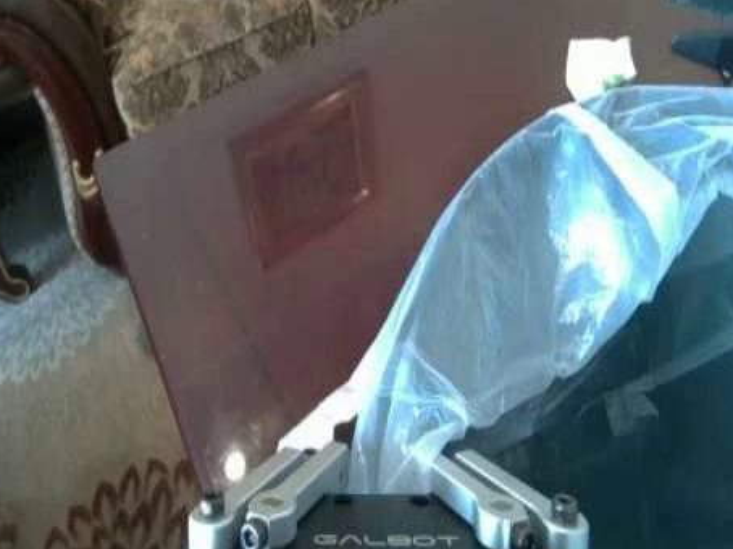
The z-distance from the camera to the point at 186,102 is 128.7 cm.
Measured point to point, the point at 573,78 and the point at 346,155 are 37.6 cm apart.
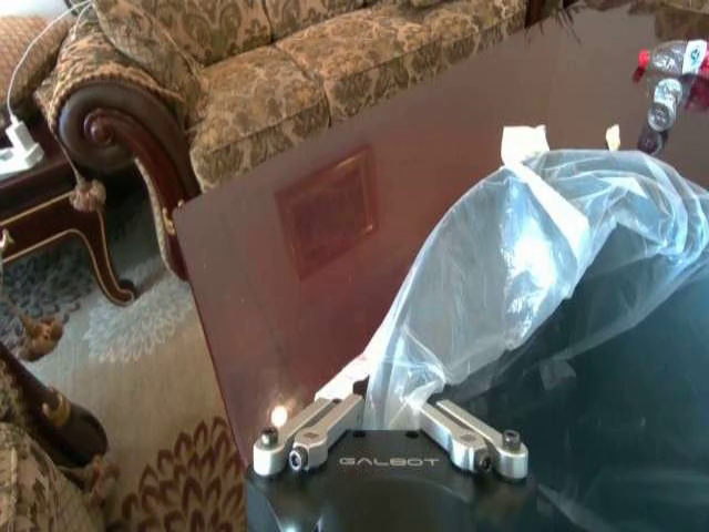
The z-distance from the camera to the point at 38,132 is 119.0 cm.
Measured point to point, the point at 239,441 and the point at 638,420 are 56.0 cm apart.
